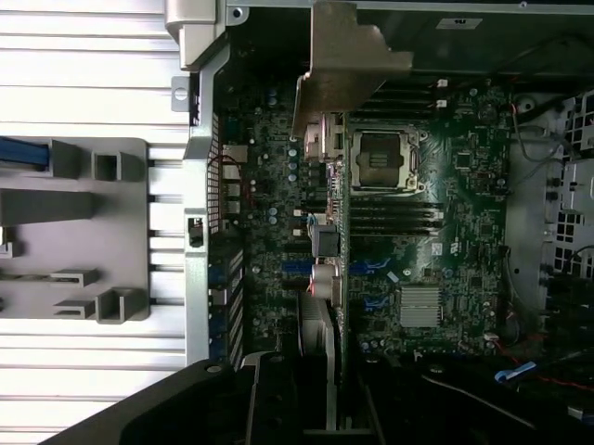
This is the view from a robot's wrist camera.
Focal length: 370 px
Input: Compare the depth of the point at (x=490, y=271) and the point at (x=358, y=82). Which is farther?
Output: the point at (x=490, y=271)
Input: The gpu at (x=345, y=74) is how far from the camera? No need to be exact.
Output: approximately 94 mm
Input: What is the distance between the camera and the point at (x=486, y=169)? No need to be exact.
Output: approximately 391 mm
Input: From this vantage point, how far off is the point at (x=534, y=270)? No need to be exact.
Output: approximately 414 mm
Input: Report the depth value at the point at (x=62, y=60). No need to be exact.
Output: approximately 398 mm
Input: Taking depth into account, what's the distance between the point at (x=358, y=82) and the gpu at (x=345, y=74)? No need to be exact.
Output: approximately 6 mm
